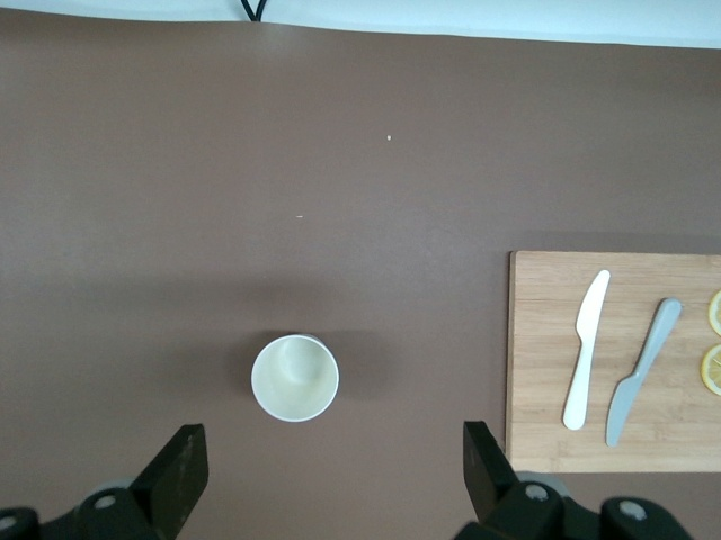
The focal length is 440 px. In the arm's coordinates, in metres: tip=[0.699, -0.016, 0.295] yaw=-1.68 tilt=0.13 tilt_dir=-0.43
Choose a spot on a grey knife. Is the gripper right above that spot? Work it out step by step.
Grey knife: at (642, 369)
Spot straight below the gripper: (338, 331)
Error right in the image ≈ 0.324 m
Error up in the image ≈ -0.046 m
Image right, in the arm's axes = (cos(yaw), sin(yaw)) = (cos(-1.68), sin(-1.68)) = (-0.109, -0.994)
Image up, in the arm's axes = (-sin(yaw), cos(yaw)) = (0.994, -0.109)
Move = error right · image right + error up · image up = 0.324 · (-0.109, -0.994) + (-0.046) · (0.994, -0.109) = (-0.081, -0.317) m
New position = tip + move = (0.699, -0.016) + (-0.081, -0.317) = (0.618, -0.333) m
Length of the move = √((-0.081)² + (-0.317)²) = 0.327 m
Lined up (within 0.02 m)? 0.327 ≥ 0.02, so no
